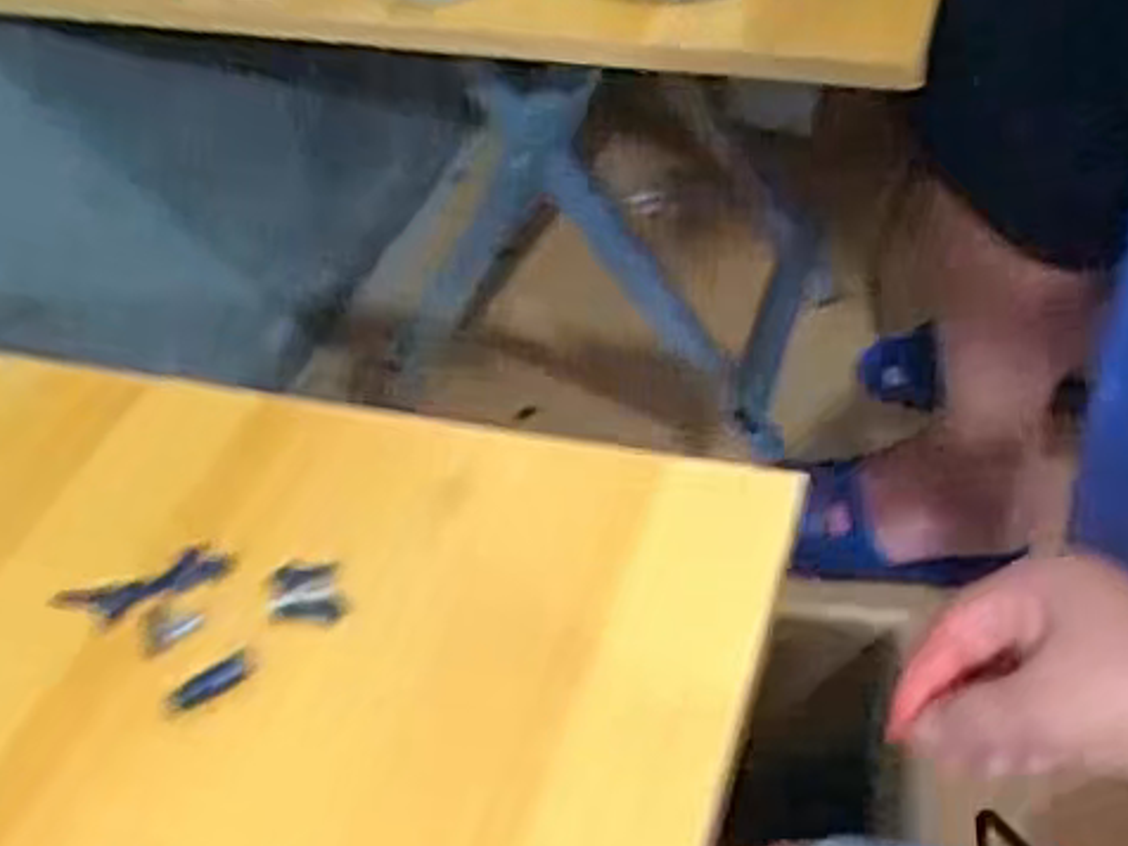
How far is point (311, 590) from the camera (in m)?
0.412
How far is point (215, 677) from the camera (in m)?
0.388
